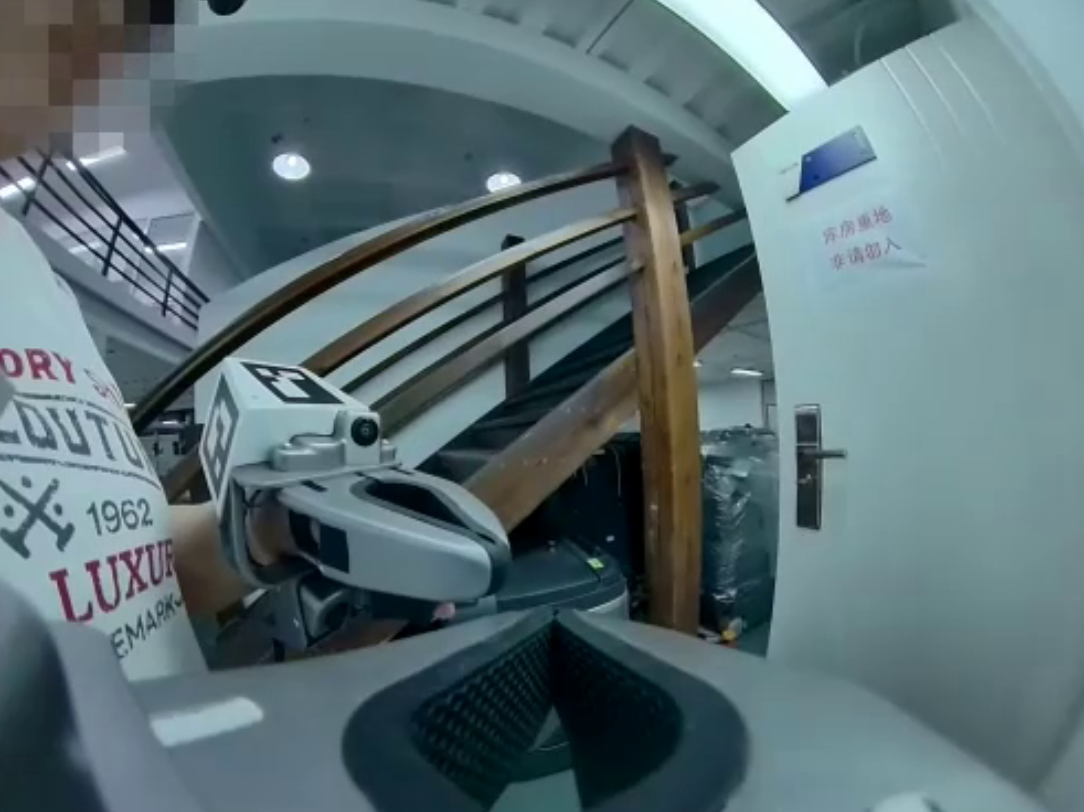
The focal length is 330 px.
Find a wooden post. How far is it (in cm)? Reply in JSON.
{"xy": [650, 237], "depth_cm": 110.3}
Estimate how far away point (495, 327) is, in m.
2.418
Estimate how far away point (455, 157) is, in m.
1.766
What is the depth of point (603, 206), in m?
2.894
